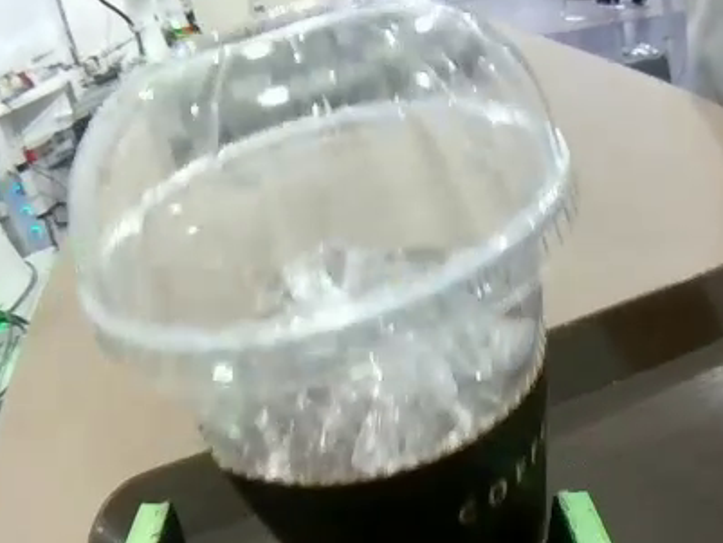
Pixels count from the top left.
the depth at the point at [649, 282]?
I'd say 12.2 in.

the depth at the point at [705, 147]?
I'd say 16.7 in.

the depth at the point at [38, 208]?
I'd say 102.2 in.

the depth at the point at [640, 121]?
I'd say 19.2 in.

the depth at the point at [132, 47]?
I'd say 95.3 in.

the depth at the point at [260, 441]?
I'd say 3.9 in.

